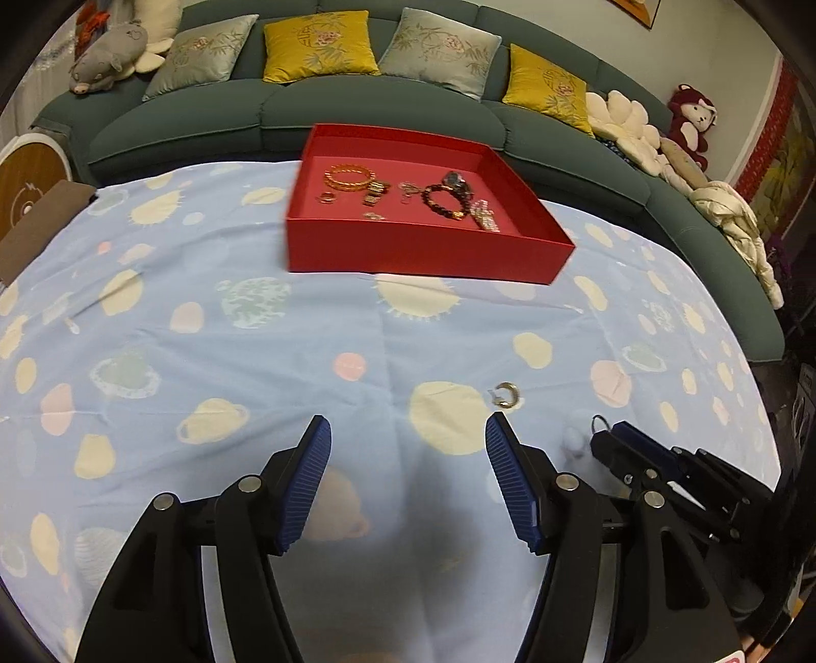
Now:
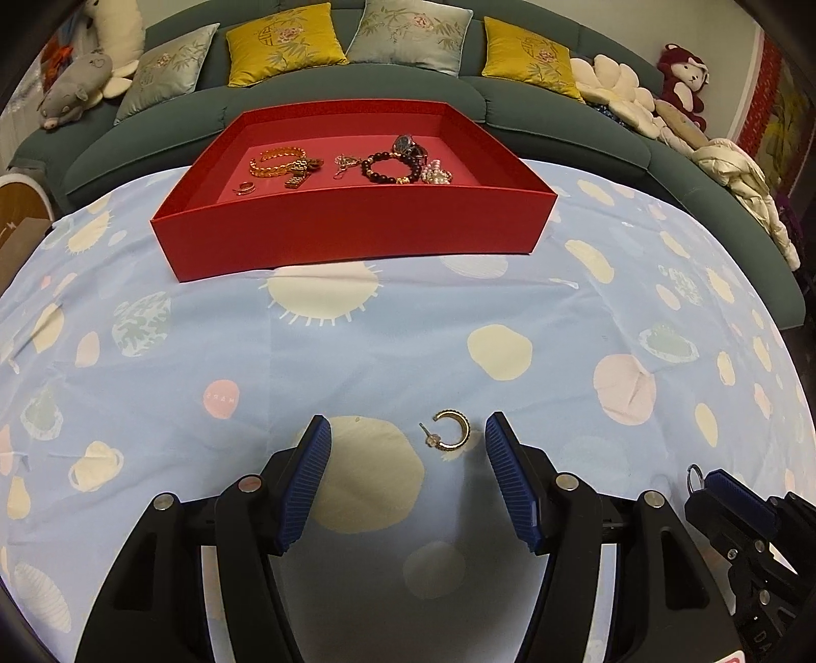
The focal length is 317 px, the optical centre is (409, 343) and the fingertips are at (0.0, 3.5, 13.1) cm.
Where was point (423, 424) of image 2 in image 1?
[491, 390]
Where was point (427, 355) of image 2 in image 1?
[490, 347]
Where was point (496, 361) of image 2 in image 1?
[531, 356]
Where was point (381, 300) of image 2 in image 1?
[460, 308]
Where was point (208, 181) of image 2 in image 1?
[304, 190]
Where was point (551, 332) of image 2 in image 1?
[564, 340]
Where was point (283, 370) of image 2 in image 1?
[394, 349]
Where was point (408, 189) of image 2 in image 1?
[473, 233]
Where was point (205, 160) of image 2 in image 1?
[303, 171]
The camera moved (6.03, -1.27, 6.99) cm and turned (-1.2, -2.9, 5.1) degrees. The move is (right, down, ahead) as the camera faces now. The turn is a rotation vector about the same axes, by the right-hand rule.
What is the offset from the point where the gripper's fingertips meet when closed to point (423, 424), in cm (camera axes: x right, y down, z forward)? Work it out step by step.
In image 1: (491, 390)
Lens distortion: small
With the camera's turn undone = (491, 390) rotated by (1.2, 2.9, -5.1) degrees = (512, 376)
Disparity in x = 512 - 423 = 89 px
Pixels from centre = 512 - 409 = 103 px
Depth = (focal length · move right - pixels from centre · move ahead) / disparity = (317 · 6.03 - 103 · 6.99) / 89 = (1911.51 - 719.97) / 89 = 1191.54 / 89 = 13.4 cm
Right of the camera = (x - centre x) · depth / focal length = (423 - 409) · 13.4 / 317 = 0.6 cm
Down from the camera = (y - centre y) · depth / focal length = (424 - 343) · 13.4 / 317 = 3.4 cm
From the fingertips = (right, down, depth) - fingertips = (0.6, 3.4, 13.4) - (0.0, 3.5, 13.1) = (0.6, -0.1, 0.3) cm
Between the fingers? yes
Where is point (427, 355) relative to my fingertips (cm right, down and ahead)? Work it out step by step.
In image 1: (490, 347)
Lens distortion: small
With the camera's turn undone = (490, 347) rotated by (1.2, 2.9, -5.1) degrees = (507, 332)
Disparity in x = 507 - 427 = 80 px
Pixels from centre = 507 - 409 = 98 px
Depth = (focal length · move right - pixels from centre · move ahead) / disparity = (317 · 6.03 - 98 · 6.99) / 80 = (1911.51 - 685.02) / 80 = 1226.49 / 80 = 15.3 cm
Right of the camera = (x - centre x) · depth / focal length = (427 - 409) · 15.3 / 317 = 0.9 cm
Down from the camera = (y - centre y) · depth / focal length = (355 - 343) · 15.3 / 317 = 0.6 cm
From the fingertips = (right, down, depth) - fingertips = (0.9, 0.6, 15.3) - (0.0, 3.5, 13.1) = (0.9, -2.9, 2.2) cm
Between the fingers? no
